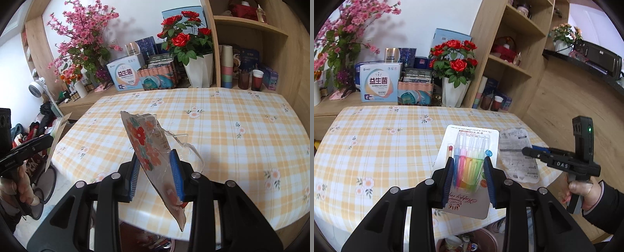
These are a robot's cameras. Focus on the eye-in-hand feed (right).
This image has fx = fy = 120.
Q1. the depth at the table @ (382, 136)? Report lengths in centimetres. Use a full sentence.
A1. From where the picture was taken, the table @ (382, 136) is about 35.4 centimetres away.

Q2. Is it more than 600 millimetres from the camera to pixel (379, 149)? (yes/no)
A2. No.

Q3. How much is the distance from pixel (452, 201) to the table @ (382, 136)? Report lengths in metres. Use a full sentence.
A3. Taking depth into account, pixel (452, 201) and the table @ (382, 136) are 0.391 metres apart.

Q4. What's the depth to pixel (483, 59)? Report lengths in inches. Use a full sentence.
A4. From the lens, pixel (483, 59) is about 23.0 inches away.

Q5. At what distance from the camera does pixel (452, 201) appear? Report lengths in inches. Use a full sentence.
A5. Measured from the camera, pixel (452, 201) is 4.2 inches away.

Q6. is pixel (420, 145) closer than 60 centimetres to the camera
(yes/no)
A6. Yes.

